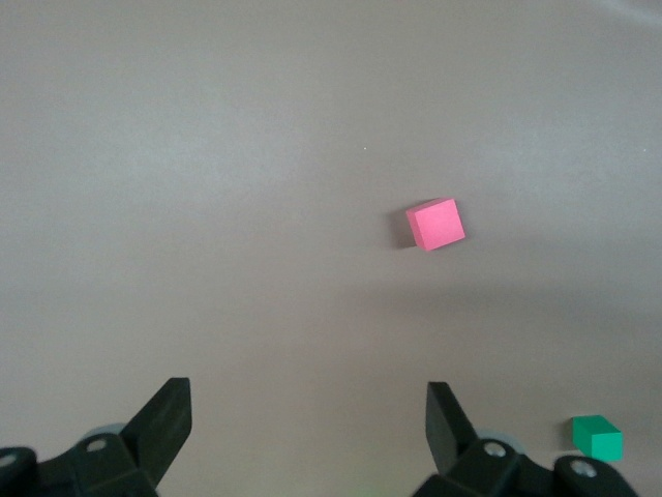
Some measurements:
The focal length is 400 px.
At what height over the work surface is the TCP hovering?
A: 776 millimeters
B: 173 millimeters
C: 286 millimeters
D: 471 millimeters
D: 471 millimeters
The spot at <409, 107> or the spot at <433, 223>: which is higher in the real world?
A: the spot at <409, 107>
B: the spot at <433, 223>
B: the spot at <433, 223>
